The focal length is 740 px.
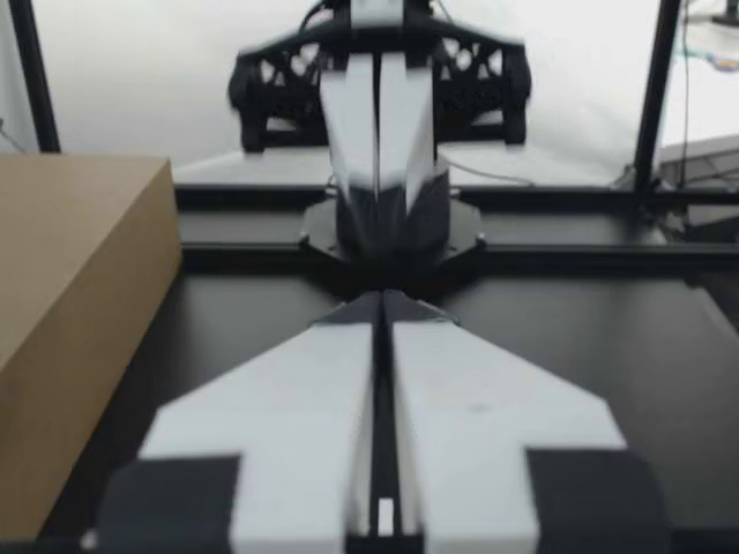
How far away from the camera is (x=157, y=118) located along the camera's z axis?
94.6 cm

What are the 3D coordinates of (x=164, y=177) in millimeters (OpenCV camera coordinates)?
(-219, -92, 708)

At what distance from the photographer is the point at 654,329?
67.0 centimetres

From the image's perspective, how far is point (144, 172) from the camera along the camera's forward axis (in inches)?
26.72

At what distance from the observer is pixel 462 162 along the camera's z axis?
1.030m

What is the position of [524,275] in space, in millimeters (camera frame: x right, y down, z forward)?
(136, 2, 757)

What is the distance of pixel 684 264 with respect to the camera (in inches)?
30.28

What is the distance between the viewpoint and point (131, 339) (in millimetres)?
627

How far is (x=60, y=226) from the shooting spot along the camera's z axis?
57.7 centimetres

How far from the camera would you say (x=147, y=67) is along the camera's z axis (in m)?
0.910

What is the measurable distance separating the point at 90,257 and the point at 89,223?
5.9cm

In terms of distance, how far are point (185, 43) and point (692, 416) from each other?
71.6cm

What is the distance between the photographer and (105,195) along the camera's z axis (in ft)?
2.072

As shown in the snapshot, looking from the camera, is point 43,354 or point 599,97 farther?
point 599,97

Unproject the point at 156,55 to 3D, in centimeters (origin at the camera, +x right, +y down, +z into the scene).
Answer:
(-29.0, -26.8, 90.7)

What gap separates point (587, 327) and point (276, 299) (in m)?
0.295

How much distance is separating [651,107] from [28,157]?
67.8cm

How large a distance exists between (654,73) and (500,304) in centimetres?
35.4

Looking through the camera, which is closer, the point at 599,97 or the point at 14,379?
the point at 14,379

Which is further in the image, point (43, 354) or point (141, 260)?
point (141, 260)

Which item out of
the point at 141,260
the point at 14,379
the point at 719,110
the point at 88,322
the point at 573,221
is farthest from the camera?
the point at 719,110

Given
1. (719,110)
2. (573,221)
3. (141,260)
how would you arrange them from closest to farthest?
(141,260) < (573,221) < (719,110)

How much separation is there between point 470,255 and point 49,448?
438mm
